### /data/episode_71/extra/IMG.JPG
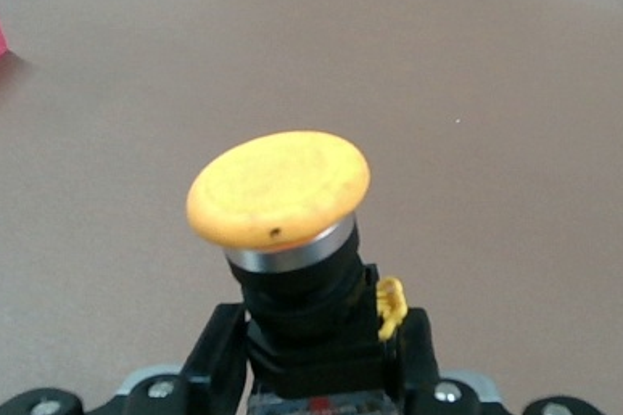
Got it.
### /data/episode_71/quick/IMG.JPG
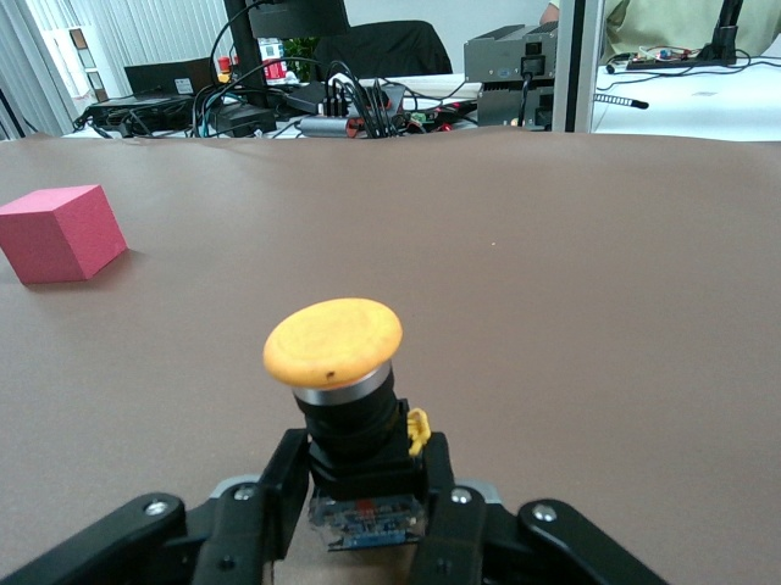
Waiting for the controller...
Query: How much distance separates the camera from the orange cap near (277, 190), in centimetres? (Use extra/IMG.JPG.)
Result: 12.6
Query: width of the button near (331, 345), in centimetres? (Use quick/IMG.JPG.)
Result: 3.8
